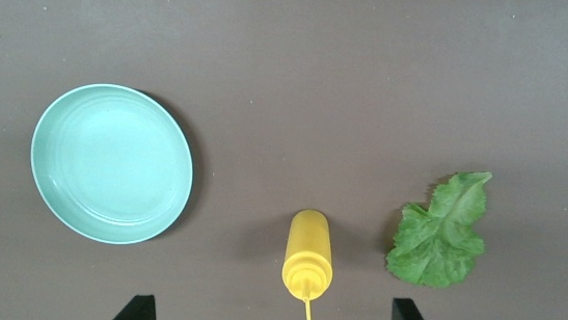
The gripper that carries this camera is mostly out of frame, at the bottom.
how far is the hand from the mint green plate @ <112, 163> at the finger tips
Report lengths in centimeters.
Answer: From the fingertips, the distance to the mint green plate @ <112, 163> comes to 41.1 cm.
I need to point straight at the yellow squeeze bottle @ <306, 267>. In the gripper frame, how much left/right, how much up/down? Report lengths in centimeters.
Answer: The sideways and vertical offset from the gripper's axis to the yellow squeeze bottle @ <306, 267> is 1.5 cm to the right and 4.5 cm down.
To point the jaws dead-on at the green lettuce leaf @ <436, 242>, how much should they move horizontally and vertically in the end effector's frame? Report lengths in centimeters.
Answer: To line the gripper up with the green lettuce leaf @ <436, 242> in its own frame, it should move 18.0 cm to the right and 8.1 cm down.
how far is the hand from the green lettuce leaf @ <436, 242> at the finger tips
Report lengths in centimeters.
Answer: From the fingertips, the distance to the green lettuce leaf @ <436, 242> comes to 38.2 cm.
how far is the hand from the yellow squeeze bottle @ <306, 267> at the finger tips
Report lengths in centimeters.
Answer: From the fingertips, the distance to the yellow squeeze bottle @ <306, 267> comes to 16.4 cm.
